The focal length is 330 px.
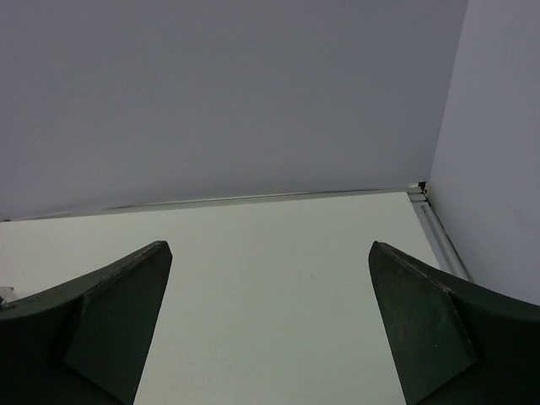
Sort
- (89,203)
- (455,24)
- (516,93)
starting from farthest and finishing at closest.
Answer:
(89,203)
(455,24)
(516,93)

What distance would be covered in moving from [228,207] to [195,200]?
0.353 ft

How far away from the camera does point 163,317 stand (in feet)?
2.031

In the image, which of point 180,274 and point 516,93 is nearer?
point 516,93

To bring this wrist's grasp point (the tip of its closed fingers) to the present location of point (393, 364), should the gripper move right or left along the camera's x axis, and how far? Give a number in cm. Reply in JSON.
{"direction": "right", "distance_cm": 19.3}

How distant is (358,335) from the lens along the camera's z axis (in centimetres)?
54.6

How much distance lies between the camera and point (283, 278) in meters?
0.654

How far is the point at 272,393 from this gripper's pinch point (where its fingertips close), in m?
0.437

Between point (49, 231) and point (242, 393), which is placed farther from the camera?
point (49, 231)

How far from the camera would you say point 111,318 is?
0.319ft

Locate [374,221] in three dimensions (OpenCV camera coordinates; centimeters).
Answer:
(23.8, 4.5, 73.8)

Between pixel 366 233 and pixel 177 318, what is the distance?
42.0 cm

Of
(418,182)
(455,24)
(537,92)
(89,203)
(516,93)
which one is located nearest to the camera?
(537,92)

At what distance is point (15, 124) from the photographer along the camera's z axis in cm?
75.4

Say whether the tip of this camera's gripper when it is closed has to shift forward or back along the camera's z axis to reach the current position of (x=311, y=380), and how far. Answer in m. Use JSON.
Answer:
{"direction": "forward", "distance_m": 0.352}

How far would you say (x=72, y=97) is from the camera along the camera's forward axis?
0.706 m

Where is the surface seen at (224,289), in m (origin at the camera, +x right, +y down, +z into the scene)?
(-0.083, 0.173, 0.650)

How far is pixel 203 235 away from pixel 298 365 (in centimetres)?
36.7

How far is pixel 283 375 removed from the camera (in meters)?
0.513

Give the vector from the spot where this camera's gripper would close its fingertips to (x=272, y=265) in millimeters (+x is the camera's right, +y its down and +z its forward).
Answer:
(10, 110, 533)

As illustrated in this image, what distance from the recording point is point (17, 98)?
71.1 centimetres

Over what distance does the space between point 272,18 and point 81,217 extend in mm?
698

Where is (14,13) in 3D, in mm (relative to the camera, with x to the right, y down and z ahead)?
(-459, -341, 600)

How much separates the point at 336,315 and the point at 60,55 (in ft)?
2.368

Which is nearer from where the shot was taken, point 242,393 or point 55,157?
point 242,393

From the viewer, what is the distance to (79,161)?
0.819 m

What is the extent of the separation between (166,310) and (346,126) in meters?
0.536
